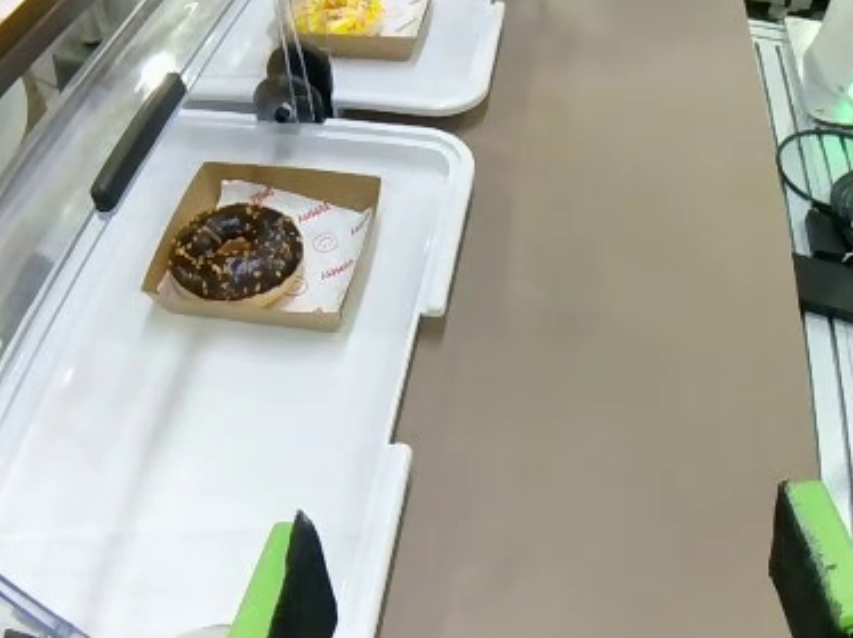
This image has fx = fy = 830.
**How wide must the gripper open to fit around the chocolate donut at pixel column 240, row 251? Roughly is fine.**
~9 cm.

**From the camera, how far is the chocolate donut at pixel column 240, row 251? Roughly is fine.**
~55 cm.

